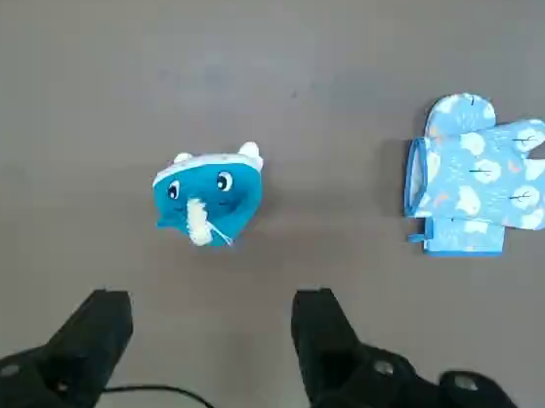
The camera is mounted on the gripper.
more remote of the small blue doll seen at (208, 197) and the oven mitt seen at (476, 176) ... oven mitt
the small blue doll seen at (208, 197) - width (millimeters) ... 135
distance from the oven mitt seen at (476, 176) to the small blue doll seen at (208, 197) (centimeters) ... 43
